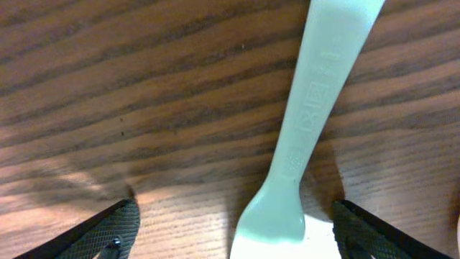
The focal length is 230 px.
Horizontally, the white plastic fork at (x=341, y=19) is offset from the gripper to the right.
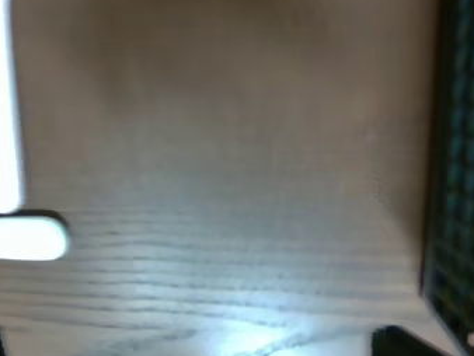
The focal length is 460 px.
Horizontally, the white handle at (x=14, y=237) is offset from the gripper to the left.
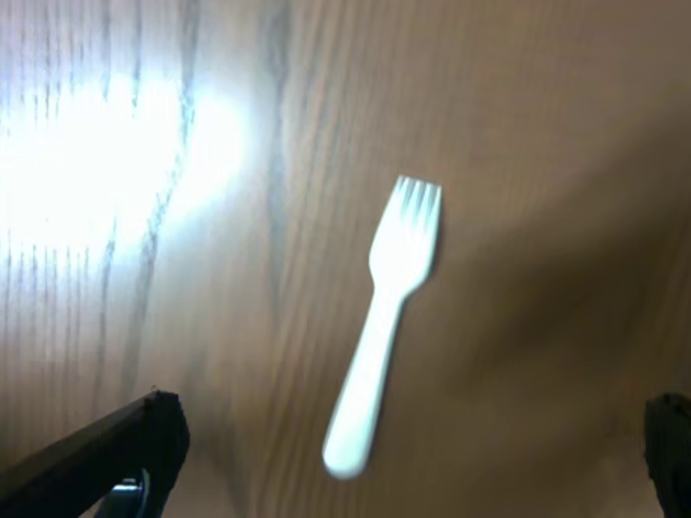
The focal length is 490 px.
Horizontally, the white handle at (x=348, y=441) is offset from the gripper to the left.
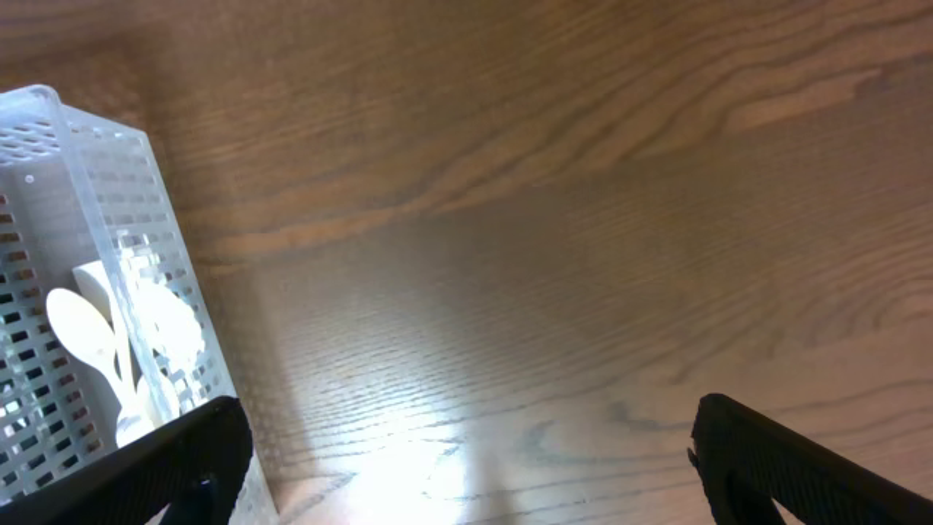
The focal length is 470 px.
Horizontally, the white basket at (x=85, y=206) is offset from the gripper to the left.
